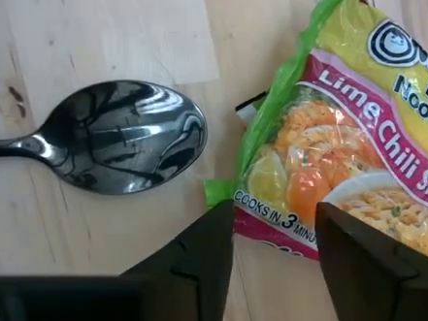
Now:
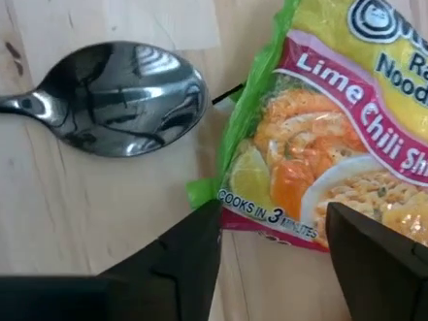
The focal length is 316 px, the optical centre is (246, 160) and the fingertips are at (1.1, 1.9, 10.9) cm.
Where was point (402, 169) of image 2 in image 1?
[417, 189]
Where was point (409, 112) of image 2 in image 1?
[425, 133]
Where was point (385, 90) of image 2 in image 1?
[403, 111]
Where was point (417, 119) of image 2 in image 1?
out of view
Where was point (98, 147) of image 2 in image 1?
[99, 186]
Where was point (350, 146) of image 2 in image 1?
[367, 161]
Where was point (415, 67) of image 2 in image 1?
out of view
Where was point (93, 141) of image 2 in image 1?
[94, 180]
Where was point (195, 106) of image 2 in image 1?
[196, 141]
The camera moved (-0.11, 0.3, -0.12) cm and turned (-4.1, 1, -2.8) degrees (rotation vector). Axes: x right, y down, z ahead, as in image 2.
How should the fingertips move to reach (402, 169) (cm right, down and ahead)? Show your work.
Match in image 1: (417, 189)
Lens distortion: small
Corrected for the turn = (417, 189) rotated by (4.1, -1, 2.8) degrees = (408, 174)
Disparity in x = 408 - 402 = 6 px, too small to triangulate
Depth ≈ 13.9 cm
Right of the camera = (x - centre x) · depth / focal length = (402 - 246) · 13.9 / 316 = 6.9 cm
Down from the camera = (y - centre y) · depth / focal length = (169 - 160) · 13.9 / 316 = 0.4 cm
From the fingertips = (right, down, depth) - fingertips = (6.9, 0.4, 13.9) - (1.1, 1.9, 10.9) = (5.8, -1.5, 3.0) cm
Between the fingers? no
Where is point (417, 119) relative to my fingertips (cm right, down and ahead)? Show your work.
Match in image 1: out of view, so can't triangulate
Depth ≈ 13.8 cm
Right of the camera = (x - centre x) · depth / focal length = (417 - 246) · 13.8 / 316 = 7.5 cm
Down from the camera = (y - centre y) · depth / focal length = (119 - 160) · 13.8 / 316 = -1.8 cm
From the fingertips = (right, down, depth) - fingertips = (7.5, -1.8, 13.8) - (1.1, 1.9, 10.9) = (6.4, -3.7, 2.9) cm
Between the fingers? no
